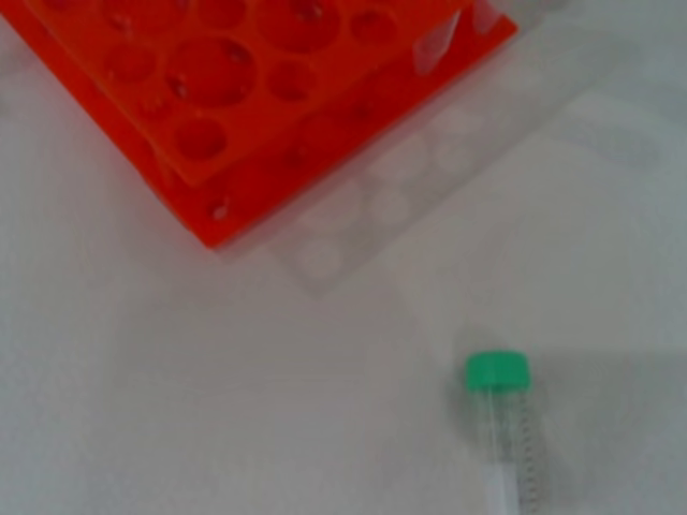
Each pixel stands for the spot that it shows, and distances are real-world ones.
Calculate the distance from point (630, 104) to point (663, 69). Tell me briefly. Somewhere around 3.3 centimeters.
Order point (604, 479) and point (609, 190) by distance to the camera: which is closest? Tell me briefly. Point (604, 479), I think.
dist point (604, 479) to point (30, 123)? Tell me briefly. Close to 28.5 centimeters.
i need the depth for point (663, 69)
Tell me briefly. Roughly 34.1 centimeters from the viewpoint.
